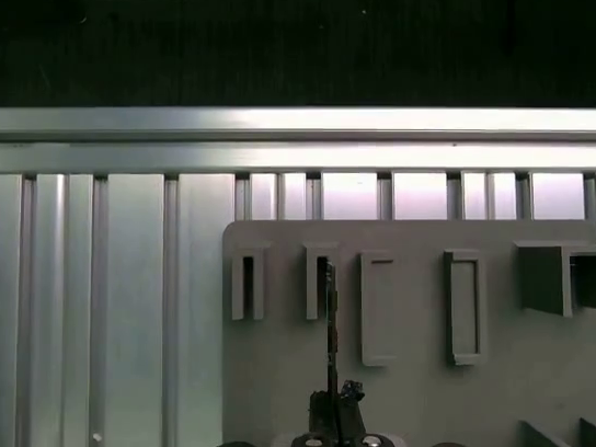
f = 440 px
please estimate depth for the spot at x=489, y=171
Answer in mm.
Roughly 244 millimetres.
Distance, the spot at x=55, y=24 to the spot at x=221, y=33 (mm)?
About 411 millimetres apart.
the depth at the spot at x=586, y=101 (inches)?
The depth is 42.4 inches.
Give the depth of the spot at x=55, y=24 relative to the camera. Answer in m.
It's roughly 1.067 metres from the lens.
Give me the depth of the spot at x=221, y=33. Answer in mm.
About 1062 millimetres from the camera.
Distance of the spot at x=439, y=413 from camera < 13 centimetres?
No.
